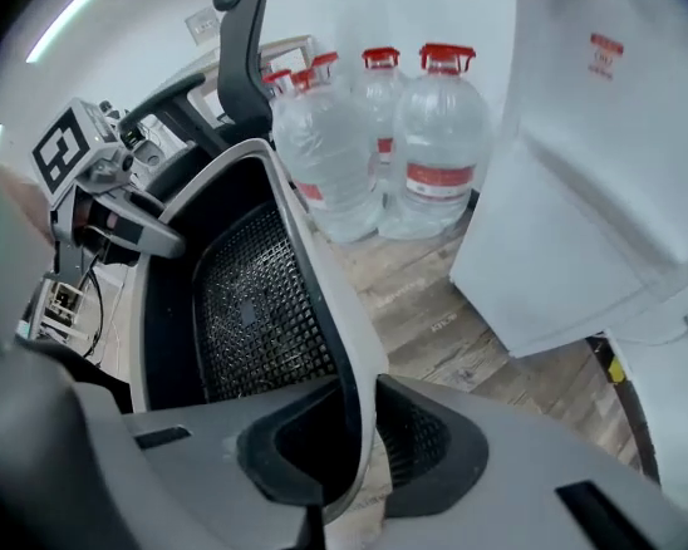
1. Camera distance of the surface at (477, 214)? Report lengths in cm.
Somewhere near 29.1cm.
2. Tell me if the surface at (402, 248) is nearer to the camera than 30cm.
No.
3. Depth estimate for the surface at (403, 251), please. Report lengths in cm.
Around 60.8cm.
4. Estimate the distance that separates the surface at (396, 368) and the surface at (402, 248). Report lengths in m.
I get 0.382m.
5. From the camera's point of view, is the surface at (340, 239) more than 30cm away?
Yes.
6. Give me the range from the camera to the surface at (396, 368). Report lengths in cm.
Close to 45.1cm.
